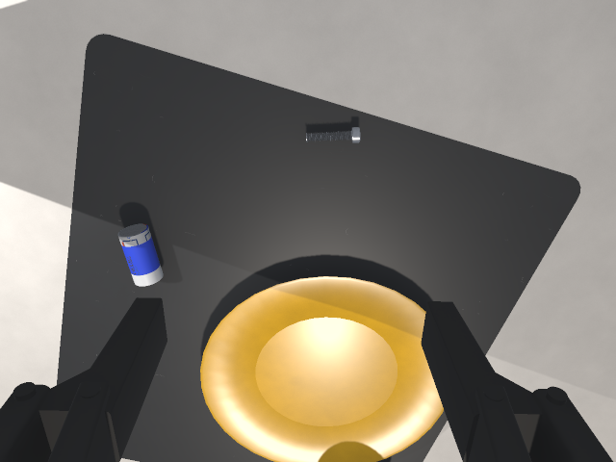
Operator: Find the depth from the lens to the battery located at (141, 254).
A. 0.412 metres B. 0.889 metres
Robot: A
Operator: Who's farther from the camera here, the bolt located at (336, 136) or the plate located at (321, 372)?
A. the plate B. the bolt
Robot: A
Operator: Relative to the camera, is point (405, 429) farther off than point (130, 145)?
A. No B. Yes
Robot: B
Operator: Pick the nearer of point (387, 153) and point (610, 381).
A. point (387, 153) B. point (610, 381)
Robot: A
